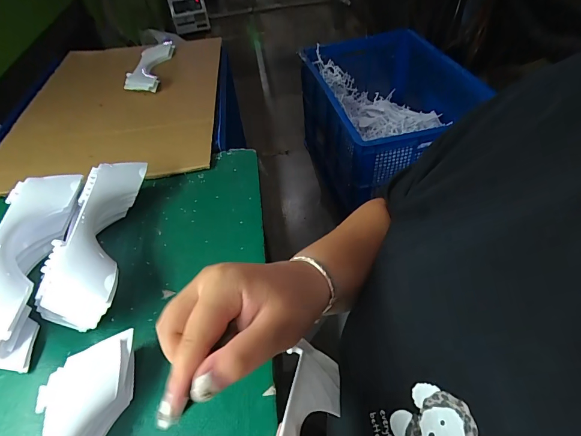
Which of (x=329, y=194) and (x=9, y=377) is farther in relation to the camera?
(x=329, y=194)

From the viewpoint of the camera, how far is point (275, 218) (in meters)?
1.448

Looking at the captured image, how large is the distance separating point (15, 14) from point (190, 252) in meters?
1.429

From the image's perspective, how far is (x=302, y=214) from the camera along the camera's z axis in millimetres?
1584

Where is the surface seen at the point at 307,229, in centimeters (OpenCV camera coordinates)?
(7.1, 4.8, 149.7)

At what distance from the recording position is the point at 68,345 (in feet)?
1.461

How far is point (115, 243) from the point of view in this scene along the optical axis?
54.6 centimetres

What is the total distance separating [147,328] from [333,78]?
1398mm

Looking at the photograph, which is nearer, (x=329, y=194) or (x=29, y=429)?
(x=29, y=429)

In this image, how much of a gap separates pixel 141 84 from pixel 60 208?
42.3 cm

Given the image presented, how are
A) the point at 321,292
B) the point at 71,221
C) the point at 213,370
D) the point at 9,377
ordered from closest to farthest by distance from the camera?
1. the point at 213,370
2. the point at 321,292
3. the point at 9,377
4. the point at 71,221

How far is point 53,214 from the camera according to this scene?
519mm

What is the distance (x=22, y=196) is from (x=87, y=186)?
8.4cm

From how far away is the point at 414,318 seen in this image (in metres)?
0.317

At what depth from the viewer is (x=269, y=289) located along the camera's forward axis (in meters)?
0.231

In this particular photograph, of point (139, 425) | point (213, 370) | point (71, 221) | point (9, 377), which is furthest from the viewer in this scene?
point (71, 221)

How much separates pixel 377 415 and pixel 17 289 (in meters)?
0.437

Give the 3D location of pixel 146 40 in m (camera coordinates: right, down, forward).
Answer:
(-0.869, -1.068, 2.105)

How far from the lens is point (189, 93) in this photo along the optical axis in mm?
878

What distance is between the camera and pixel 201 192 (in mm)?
614

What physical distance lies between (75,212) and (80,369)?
271 mm

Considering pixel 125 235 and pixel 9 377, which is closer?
pixel 9 377

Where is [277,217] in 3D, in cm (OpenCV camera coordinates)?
(-5.5, -0.4, 148.1)
